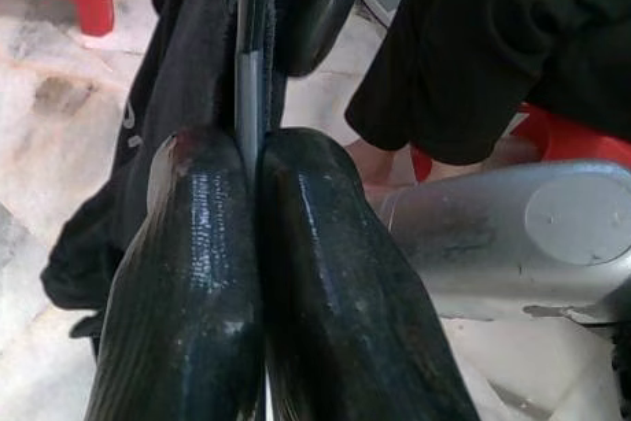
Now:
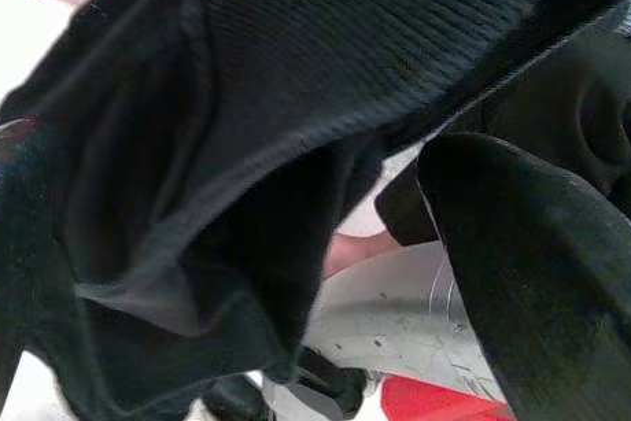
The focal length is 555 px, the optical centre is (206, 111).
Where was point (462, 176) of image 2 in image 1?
on the gripper
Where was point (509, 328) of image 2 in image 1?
on the gripper
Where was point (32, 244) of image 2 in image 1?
on the gripper
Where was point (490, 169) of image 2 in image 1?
on the gripper
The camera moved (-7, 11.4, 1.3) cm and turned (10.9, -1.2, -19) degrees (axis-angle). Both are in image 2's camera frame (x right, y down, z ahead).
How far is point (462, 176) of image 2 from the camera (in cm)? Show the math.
Match in image 1: it moves with the camera, so can't triangulate
Depth: about 9.0 cm
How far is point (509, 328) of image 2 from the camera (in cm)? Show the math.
Match in image 1: it moves with the camera, so can't triangulate
Depth: about 7.5 cm
